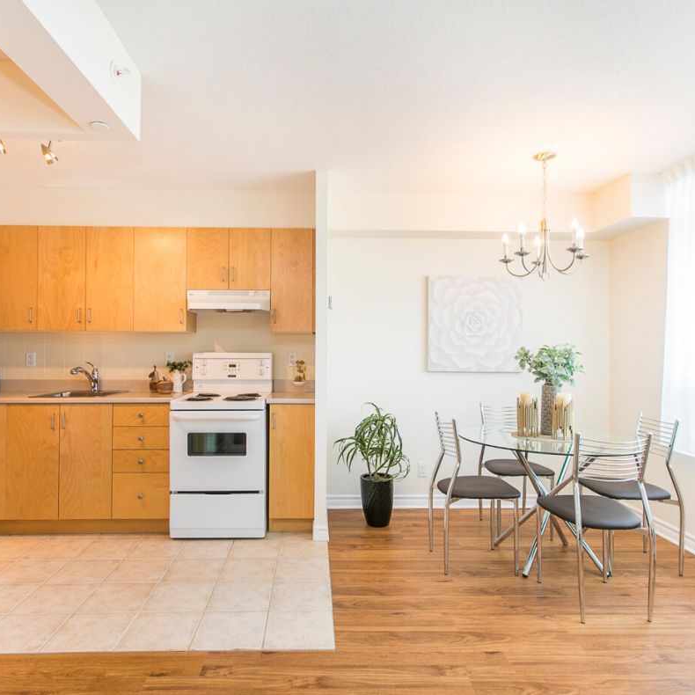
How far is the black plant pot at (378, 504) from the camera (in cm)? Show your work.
Edges: (376, 474), (376, 528)
Physical size ≈ 39.0 cm
Size in pixels = 528 - 474 = 54 px
Focal length ≈ 490 px
Distance from the camera = focal length × physical size / size in pixels = 490 × 39.0 / 54 = 353.9 cm
